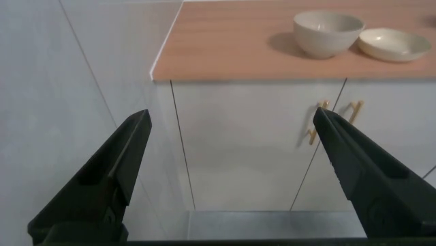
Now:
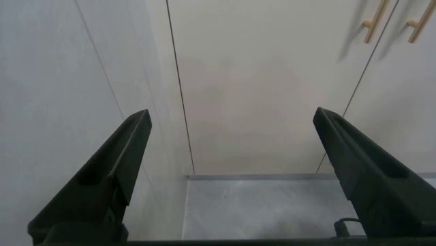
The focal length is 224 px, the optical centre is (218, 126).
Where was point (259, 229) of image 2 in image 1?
out of view
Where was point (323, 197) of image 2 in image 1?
[299, 228]
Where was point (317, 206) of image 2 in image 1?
[293, 235]
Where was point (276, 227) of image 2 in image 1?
out of view
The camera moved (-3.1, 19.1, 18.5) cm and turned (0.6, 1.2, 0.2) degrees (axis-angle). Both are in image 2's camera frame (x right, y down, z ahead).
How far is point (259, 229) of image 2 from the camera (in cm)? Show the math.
Match in image 1: out of view, so can't triangulate
Depth by eye: about 66.1 cm
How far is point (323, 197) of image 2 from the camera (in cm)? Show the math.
Match in image 1: (299, 228)
Lens distortion: small
Corrected for the turn = (299, 228) rotated by (-0.6, -1.2, -0.2) degrees = (294, 230)
Disparity in y = 230 - 197 = 33 px
Pixels from centre = 230 - 126 = 104 px
Depth = (focal length * move down - pixels from centre * move ahead) / disparity = (224 * 19.1 - 104 * 18.5) / 33 = (4278.4 - 1924) / 33 = 2354.4 / 33 = 71.3 cm
